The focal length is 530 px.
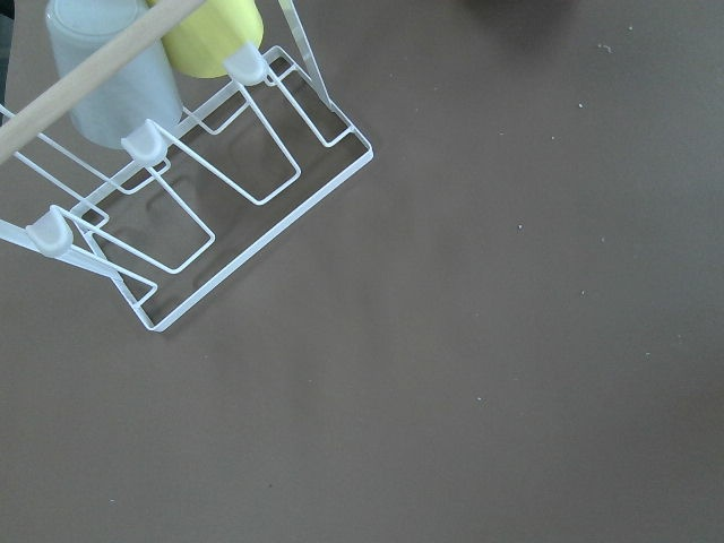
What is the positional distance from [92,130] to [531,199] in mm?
316

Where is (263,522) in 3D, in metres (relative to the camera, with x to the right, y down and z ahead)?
(-0.072, 0.179, 0.380)

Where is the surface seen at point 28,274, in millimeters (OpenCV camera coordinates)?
(-283, 0, 446)

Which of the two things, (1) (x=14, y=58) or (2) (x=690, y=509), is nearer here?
(2) (x=690, y=509)

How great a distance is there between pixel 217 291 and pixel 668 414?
0.34 metres

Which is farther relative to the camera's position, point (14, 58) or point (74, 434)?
point (14, 58)

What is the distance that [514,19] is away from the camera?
0.44 m

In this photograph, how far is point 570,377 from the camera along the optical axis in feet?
1.22

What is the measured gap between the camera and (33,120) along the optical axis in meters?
0.27

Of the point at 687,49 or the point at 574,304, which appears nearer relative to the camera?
the point at 574,304

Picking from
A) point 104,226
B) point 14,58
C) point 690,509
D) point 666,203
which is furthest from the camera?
point 14,58

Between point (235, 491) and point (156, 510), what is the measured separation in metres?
0.06

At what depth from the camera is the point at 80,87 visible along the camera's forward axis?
0.900 ft

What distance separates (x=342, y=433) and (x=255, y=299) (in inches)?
4.86

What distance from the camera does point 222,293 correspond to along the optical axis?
42.0 centimetres

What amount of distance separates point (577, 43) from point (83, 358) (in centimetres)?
47.3

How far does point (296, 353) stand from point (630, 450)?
245 mm

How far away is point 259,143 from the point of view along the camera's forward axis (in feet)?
1.45

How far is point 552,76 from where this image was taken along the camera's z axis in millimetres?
422

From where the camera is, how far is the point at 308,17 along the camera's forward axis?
1.518 ft

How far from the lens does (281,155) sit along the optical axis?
43.7cm

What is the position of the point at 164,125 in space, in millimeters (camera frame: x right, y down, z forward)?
(-138, -104, 366)

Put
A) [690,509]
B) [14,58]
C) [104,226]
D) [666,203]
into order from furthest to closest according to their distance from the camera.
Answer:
[14,58], [104,226], [666,203], [690,509]
